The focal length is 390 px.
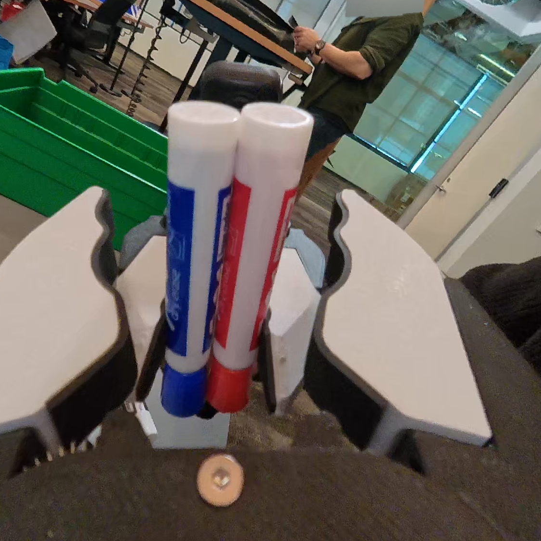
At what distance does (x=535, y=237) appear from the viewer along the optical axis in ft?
9.50

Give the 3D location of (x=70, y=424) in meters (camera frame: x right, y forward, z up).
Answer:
(-0.035, 0.066, -0.025)

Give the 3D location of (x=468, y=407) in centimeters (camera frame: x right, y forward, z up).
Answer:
(3.1, 7.1, -2.1)

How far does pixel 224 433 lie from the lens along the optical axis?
34.8cm

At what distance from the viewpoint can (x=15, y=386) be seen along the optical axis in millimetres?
64

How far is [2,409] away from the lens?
6.1 centimetres

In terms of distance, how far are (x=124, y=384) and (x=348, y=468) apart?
0.04m

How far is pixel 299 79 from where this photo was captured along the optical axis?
173.7 centimetres

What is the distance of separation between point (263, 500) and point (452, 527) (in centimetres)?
2.2

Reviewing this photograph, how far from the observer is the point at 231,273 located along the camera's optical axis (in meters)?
0.12

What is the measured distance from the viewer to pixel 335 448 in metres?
0.07

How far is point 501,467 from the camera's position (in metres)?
0.06

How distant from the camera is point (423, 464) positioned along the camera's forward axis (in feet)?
0.21

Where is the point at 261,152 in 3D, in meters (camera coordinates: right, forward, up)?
(-0.003, 0.093, 0.030)
